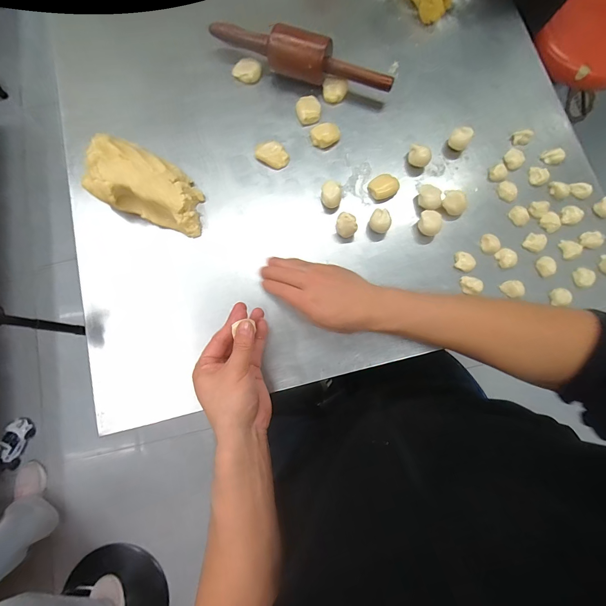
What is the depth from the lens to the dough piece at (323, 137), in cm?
49.5
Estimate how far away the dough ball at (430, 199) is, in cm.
47.3
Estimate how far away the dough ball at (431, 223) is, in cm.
46.4
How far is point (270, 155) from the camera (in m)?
0.483
